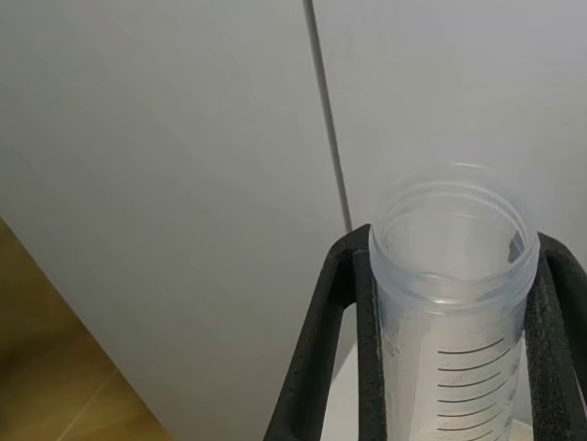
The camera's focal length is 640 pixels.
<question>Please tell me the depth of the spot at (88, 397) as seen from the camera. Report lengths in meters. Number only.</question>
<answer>1.322</answer>
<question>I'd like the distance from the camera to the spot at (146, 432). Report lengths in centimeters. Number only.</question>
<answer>123.1</answer>
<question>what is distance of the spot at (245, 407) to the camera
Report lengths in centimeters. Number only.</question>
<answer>77.8</answer>
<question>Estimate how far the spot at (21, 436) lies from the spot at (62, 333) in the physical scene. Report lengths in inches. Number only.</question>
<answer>9.5</answer>
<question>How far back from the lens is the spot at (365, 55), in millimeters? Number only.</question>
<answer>306</answer>
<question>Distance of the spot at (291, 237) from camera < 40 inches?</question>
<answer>Yes</answer>
